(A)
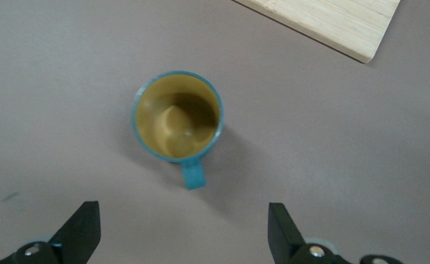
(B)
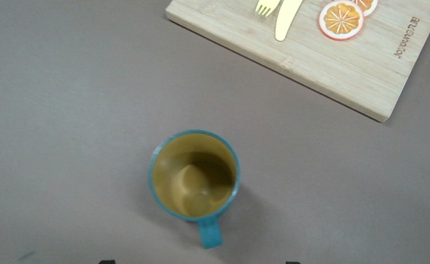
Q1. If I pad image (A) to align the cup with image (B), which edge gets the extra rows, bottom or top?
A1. top

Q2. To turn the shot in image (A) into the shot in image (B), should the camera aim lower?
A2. no

